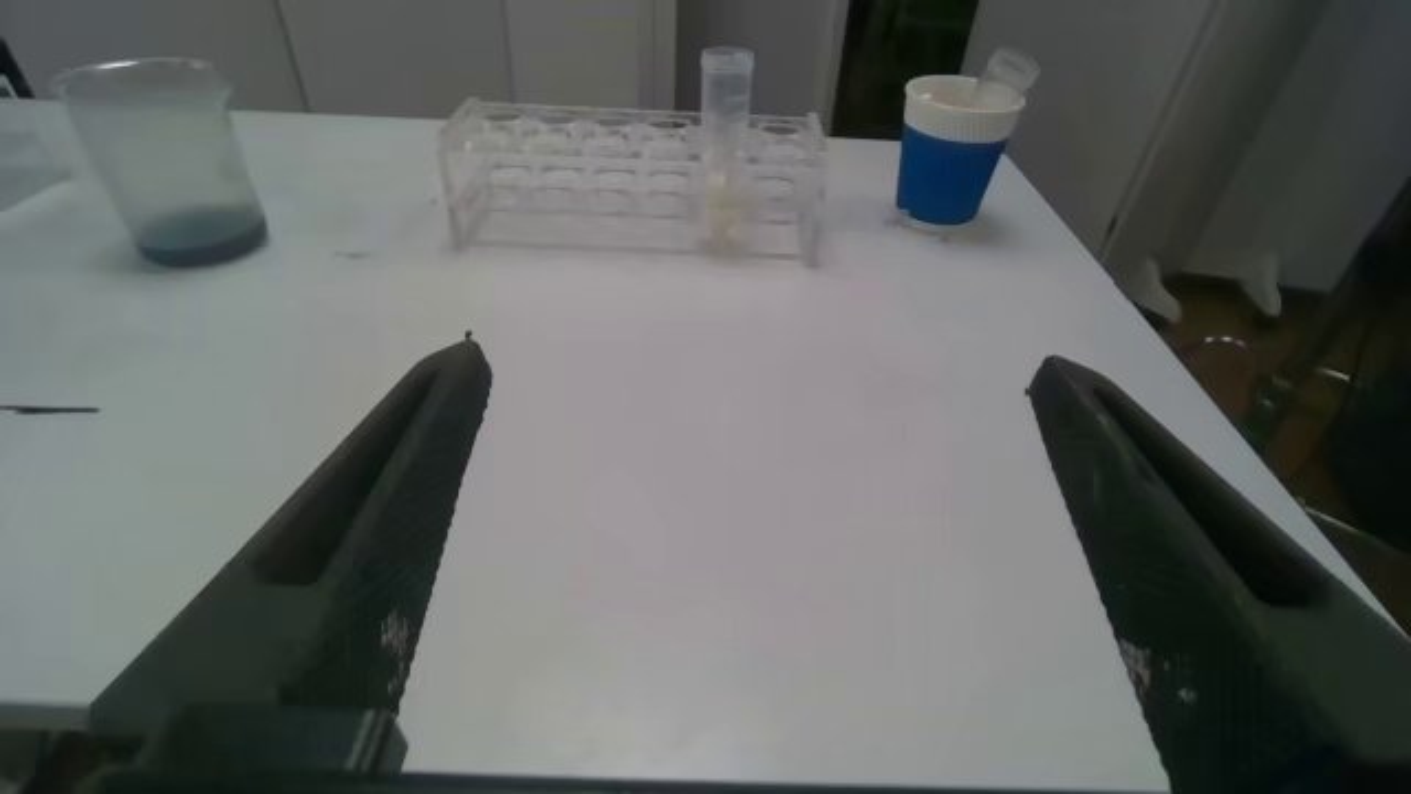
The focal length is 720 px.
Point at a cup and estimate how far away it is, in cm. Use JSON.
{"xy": [957, 129], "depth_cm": 45.8}
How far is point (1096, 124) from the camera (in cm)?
142.7
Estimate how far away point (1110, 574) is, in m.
0.097
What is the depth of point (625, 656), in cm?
24.6
